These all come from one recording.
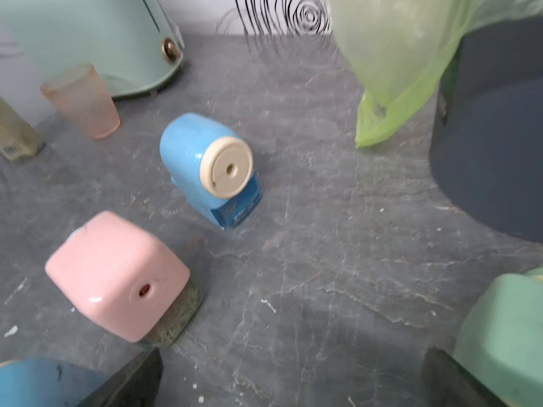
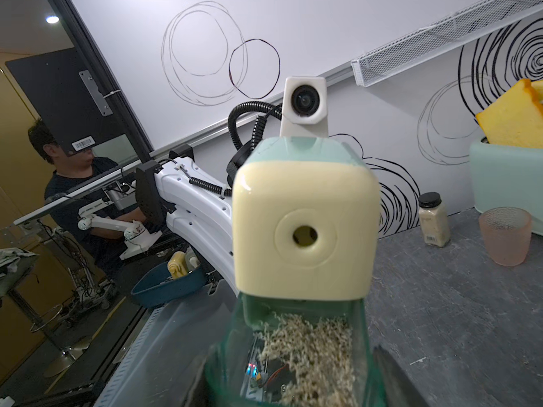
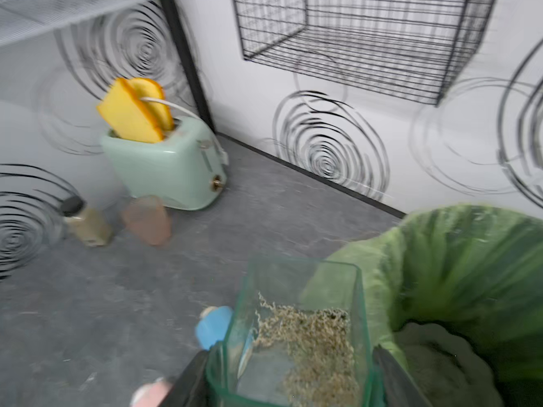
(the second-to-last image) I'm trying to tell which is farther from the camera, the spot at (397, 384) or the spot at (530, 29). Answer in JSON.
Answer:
{"answer": "spot at (530, 29)"}
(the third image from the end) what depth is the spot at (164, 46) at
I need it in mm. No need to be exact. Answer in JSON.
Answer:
{"answer_mm": 477}
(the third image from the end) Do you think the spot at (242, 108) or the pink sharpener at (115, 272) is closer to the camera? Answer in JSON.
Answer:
{"answer": "pink sharpener at (115, 272)"}
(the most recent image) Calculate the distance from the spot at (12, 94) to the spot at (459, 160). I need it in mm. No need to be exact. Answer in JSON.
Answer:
{"answer_mm": 830}
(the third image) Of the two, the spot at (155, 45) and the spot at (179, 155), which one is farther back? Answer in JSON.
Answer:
{"answer": "spot at (155, 45)"}
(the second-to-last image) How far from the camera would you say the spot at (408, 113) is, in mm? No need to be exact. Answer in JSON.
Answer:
{"answer_mm": 640}
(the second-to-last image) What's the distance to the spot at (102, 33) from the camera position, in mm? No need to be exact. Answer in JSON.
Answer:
{"answer_mm": 650}
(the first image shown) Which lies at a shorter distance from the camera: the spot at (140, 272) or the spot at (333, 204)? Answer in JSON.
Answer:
{"answer": "spot at (140, 272)"}
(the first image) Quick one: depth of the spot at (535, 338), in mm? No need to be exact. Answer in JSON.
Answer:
{"answer_mm": 93}
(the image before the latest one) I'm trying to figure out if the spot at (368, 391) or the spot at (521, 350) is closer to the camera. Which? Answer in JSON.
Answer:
{"answer": "spot at (368, 391)"}
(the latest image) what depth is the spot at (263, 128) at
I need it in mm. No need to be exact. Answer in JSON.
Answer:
{"answer_mm": 751}
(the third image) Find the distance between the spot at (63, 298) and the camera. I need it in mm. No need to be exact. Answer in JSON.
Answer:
{"answer_mm": 547}
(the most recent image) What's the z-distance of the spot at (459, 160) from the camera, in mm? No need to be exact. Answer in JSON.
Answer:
{"answer_mm": 448}
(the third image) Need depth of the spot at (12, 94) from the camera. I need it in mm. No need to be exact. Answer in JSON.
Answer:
{"answer_mm": 567}
